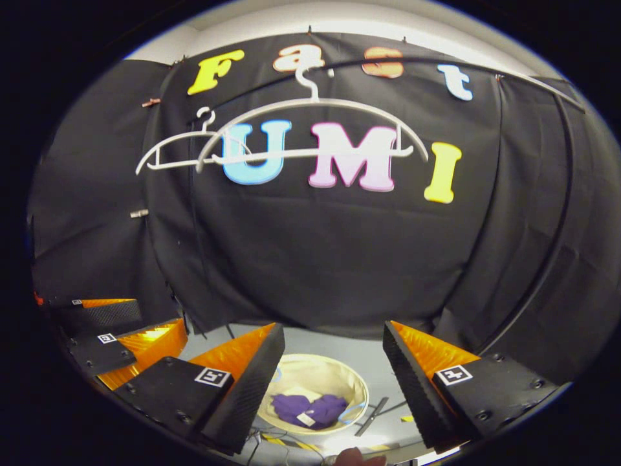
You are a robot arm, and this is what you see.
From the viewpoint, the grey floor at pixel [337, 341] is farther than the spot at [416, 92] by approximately forty-one centimetres.
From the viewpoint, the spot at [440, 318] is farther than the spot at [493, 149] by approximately twenty-five centimetres.
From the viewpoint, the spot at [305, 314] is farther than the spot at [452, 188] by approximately twenty-seven centimetres.
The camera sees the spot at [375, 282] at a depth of ninety-four centimetres.
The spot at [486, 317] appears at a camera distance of sixty-six centimetres.
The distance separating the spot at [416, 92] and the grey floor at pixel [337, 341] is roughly one hundred forty-eight centimetres.
